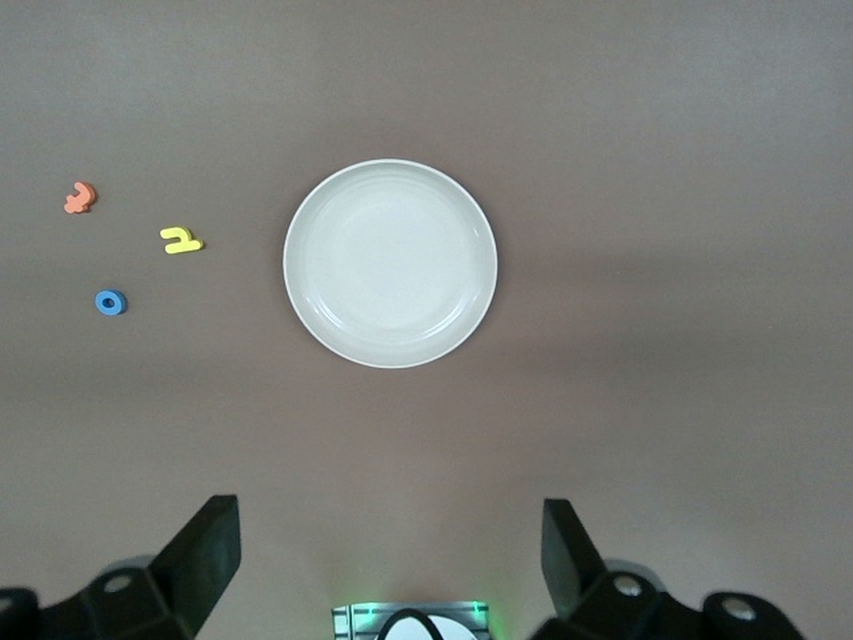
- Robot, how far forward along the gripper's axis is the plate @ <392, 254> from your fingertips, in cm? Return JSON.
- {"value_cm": 34.4}
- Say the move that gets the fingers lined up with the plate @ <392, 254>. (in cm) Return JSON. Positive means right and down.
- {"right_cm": -2.2, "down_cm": -8.6}
